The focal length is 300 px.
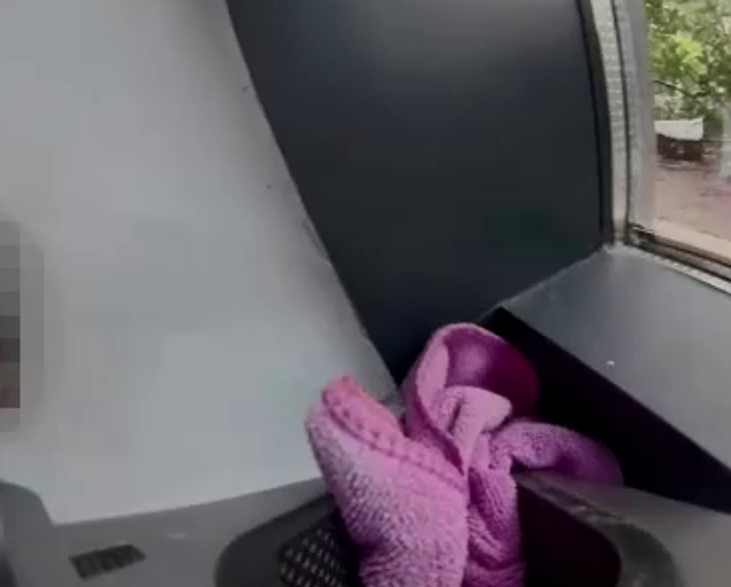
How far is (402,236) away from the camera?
8.7 cm

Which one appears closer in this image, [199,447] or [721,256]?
[721,256]

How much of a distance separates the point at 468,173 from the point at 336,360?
10.4 centimetres

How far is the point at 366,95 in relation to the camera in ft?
0.231

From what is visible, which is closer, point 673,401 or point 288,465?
point 673,401

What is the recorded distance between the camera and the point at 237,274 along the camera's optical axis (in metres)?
0.124

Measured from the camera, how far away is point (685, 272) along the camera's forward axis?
0.075 m

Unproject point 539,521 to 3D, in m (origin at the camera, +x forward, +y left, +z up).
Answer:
(0.061, -0.044, -0.064)

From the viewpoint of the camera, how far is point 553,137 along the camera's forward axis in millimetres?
84

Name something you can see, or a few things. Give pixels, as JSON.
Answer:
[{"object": "crumpled magenta microfibre cloth", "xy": [426, 525]}]

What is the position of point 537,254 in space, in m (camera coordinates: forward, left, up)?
(0.100, -0.063, 0.016)

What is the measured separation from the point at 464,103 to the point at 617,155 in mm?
76

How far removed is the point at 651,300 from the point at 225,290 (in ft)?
0.525

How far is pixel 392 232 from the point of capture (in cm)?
8.6

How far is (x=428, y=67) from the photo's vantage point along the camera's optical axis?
70mm

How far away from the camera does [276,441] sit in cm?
15.6

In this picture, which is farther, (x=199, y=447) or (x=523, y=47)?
(x=199, y=447)

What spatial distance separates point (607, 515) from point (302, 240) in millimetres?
134
